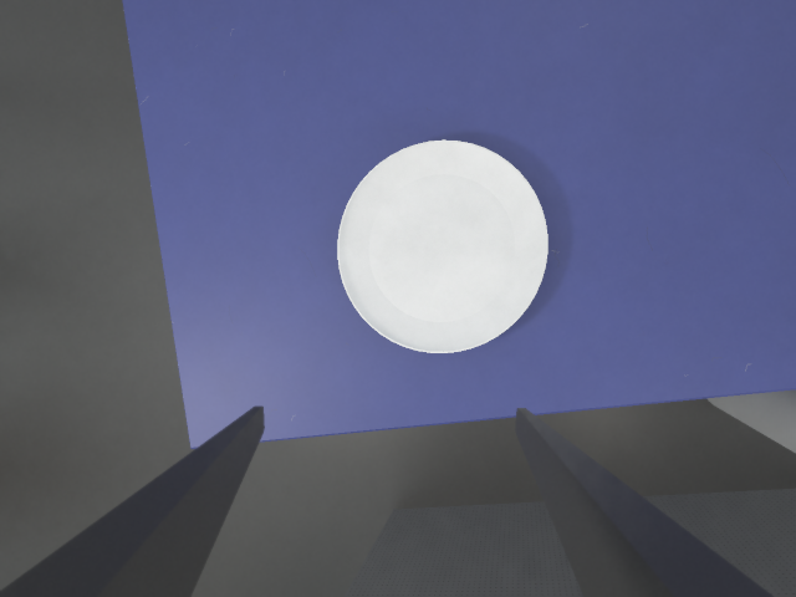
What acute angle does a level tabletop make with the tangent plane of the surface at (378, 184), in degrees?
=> 25 degrees
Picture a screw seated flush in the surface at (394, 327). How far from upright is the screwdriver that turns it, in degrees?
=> 26 degrees
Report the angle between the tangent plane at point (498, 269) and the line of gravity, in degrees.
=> 90 degrees
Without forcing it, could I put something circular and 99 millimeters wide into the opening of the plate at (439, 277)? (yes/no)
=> yes
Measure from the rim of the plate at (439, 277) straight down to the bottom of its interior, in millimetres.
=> 13 millimeters
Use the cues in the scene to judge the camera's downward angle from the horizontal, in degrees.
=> 75 degrees
